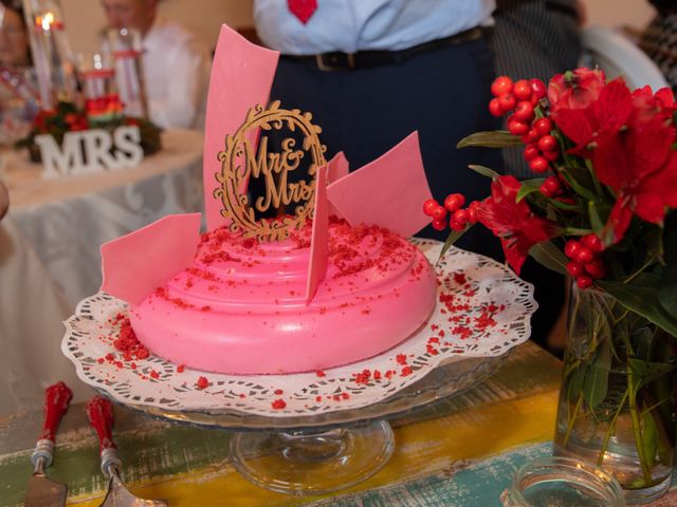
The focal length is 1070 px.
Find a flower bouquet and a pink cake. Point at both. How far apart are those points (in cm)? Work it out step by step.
Flower bouquet: at (599, 252), depth ≈ 66.2 cm
Pink cake: at (276, 311), depth ≈ 75.2 cm
Difference across the image ≈ 20.9 cm
Depth difference = 75.2 - 66.2 = 9.0 cm
Straight-line distance = √(difference across the image² + depth difference²) = √(20.9² + 9.0²) = 22.8 cm
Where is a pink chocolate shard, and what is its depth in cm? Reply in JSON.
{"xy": [231, 102], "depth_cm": 80.5}
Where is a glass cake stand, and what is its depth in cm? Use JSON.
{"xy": [329, 432], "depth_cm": 83.1}
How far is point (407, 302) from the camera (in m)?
0.780
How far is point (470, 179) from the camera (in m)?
1.224
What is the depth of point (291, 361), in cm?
74.4
